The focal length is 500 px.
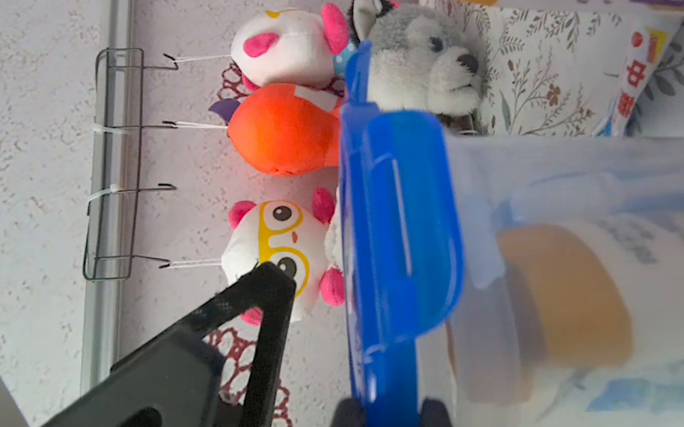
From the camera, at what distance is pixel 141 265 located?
605mm

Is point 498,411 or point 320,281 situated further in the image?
point 320,281

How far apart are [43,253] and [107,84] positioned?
0.620ft

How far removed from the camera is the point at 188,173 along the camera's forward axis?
2.030ft

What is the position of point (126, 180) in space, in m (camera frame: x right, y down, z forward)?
(-0.243, -0.040, 0.603)

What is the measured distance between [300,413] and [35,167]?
405 mm

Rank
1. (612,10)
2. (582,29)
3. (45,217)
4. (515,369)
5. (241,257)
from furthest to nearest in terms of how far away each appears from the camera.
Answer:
(45,217) > (241,257) > (582,29) > (612,10) > (515,369)

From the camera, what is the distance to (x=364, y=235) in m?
0.09

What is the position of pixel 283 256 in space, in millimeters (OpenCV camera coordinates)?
(-56, 37, 525)

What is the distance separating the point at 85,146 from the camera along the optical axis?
2.039ft

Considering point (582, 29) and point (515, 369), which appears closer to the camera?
point (515, 369)

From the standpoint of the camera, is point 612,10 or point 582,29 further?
point 582,29

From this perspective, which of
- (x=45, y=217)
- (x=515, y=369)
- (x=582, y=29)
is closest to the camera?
(x=515, y=369)

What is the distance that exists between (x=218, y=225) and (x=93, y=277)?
13.5 centimetres

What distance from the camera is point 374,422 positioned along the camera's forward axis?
8.8 centimetres

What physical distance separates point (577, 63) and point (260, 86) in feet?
1.28

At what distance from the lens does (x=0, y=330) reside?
0.60 metres

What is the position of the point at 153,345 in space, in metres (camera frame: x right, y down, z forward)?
(-0.045, 0.029, 0.134)

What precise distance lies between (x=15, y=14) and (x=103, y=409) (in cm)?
65.2

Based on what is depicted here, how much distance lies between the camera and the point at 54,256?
23.97 inches

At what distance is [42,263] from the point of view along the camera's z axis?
23.91 inches

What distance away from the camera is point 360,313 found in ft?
0.30

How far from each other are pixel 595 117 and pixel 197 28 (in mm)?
536
